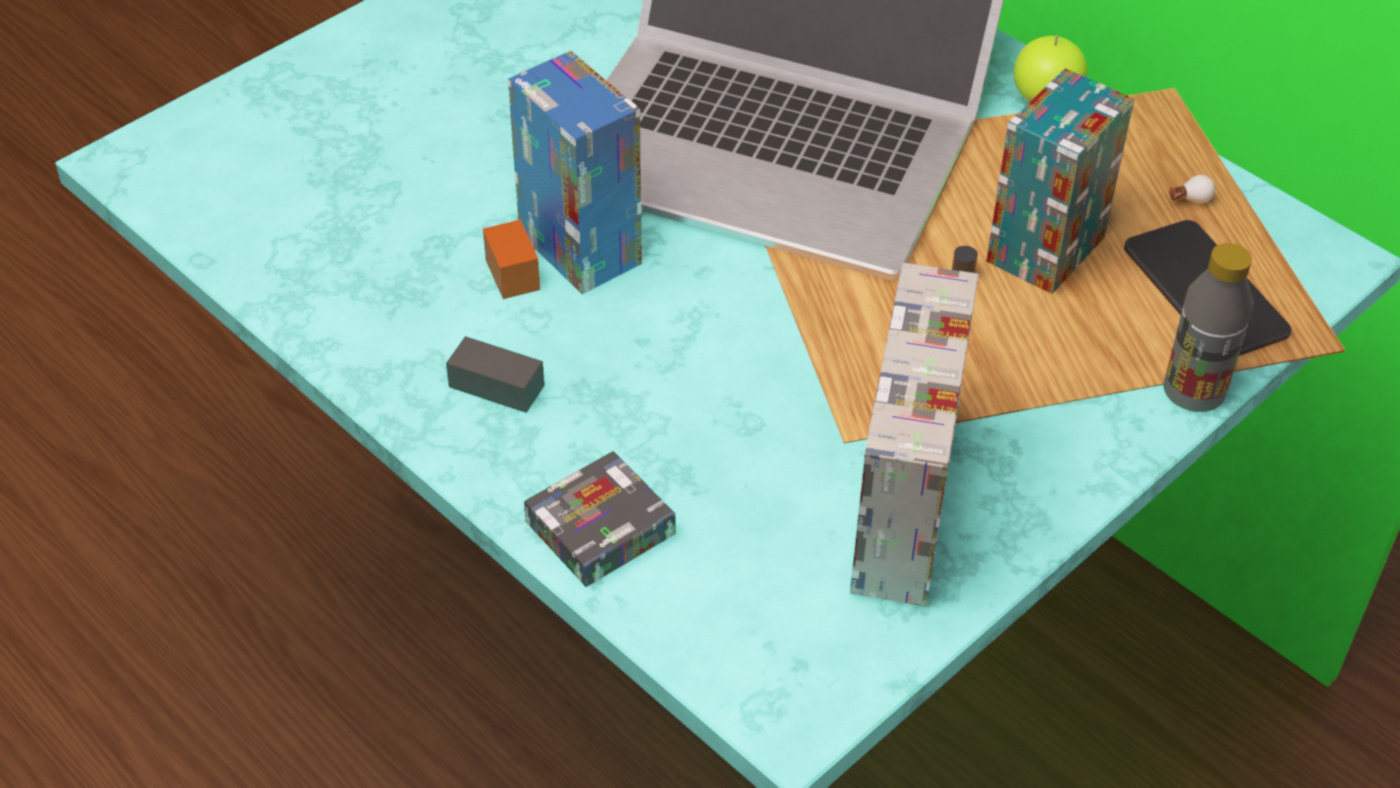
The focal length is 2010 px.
Question: How much farther off is the point at 80,494 than the point at 645,471? Tell me briefly.
Answer: Roughly 1.11 meters farther from the camera.

Question: If you measured straight from the point at 1099,137 to the box located at 577,170 with a ruler, what would you get? Tell me briefly.
Answer: Around 0.42 meters, point to point.

Question: Estimate how far from the lens the bulb located at 1194,190 is. Tell me briefly.
Answer: About 1.76 meters.

Question: Which of the point at 1003,20 and the box located at 577,170 is at the front, depth-wise? Answer in a sentence.
Answer: That would be the box located at 577,170.

Question: The point at 1003,20 to the bulb located at 1194,190, how far? Tell me briefly.
Answer: Roughly 0.59 meters.

Question: How far off is the point at 164,78 from the point at 499,273? Tell me briefly.
Answer: Looks like 1.79 meters.

